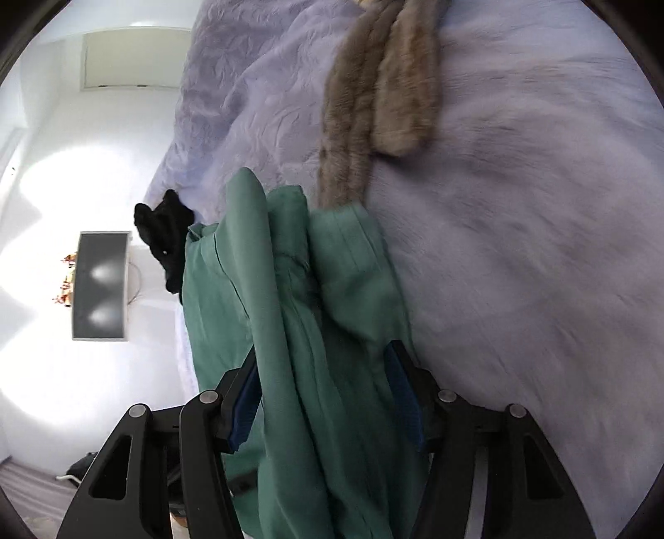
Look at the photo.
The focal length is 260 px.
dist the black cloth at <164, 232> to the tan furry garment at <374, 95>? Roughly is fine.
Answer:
606 mm
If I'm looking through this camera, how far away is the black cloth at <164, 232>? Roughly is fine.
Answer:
532 mm
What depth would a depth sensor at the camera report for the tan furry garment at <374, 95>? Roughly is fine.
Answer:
98 mm
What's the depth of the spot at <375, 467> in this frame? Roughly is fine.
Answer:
85 mm
